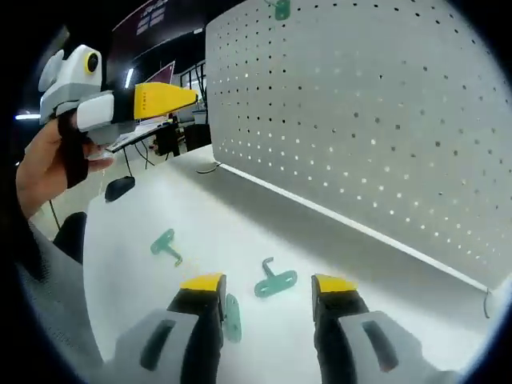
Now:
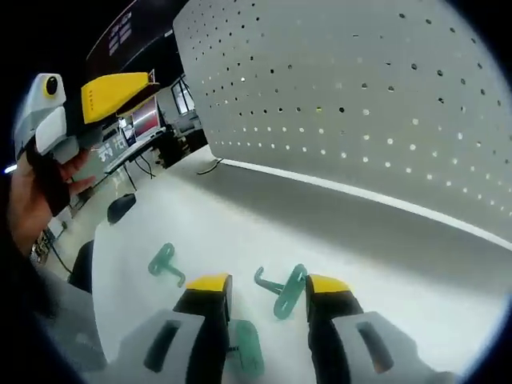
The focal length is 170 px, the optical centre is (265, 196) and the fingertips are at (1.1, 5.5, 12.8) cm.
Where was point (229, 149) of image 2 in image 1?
[233, 158]
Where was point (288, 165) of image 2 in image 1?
[284, 184]
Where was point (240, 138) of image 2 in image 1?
[244, 151]
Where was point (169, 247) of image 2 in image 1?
[170, 232]
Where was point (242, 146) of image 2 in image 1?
[244, 158]
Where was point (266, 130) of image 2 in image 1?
[270, 150]
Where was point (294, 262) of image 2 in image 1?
[286, 267]
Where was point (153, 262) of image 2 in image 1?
[155, 243]
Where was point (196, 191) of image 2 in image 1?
[195, 188]
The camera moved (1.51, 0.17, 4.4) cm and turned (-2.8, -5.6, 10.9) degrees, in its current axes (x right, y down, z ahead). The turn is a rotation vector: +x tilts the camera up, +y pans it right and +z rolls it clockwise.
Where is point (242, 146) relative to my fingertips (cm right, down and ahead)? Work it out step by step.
Same point in image 1: (244, 158)
Lens distortion: small
Corrected for the turn = (244, 158) rotated by (2.8, 5.6, -10.9) degrees = (253, 153)
Shift in x = 253 - 242 = 11 px
Pixels from centre = 253 - 265 = -12 px
Depth = (focal length · move right - pixels from centre · move ahead) / shift = (170 · 1.51 - (-12) · 4.4) / 11 = (256.7 - (-52.8)) / 11 = 309.5 / 11 = 28.1 cm
Right of the camera ≈ -4.1 cm
Down from the camera ≈ -8.6 cm
From the fingertips = (right, down, depth) - fingertips = (-4.1, -8.6, 28.1) - (1.1, 5.5, 12.8) = (-5.2, -14.1, 15.3) cm
Would closing now pinch that exact spot? no
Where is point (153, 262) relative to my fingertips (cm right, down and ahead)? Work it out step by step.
Same point in image 1: (155, 243)
Lens distortion: too large to triangulate
Depth ≈ 16.3 cm
Right of the camera ≈ -13.9 cm
Down from the camera ≈ 8.0 cm
From the fingertips = (right, down, depth) - fingertips = (-13.9, 8.0, 16.3) - (1.1, 5.5, 12.8) = (-15.0, 2.5, 3.5) cm
Would closing now pinch that exact spot? no
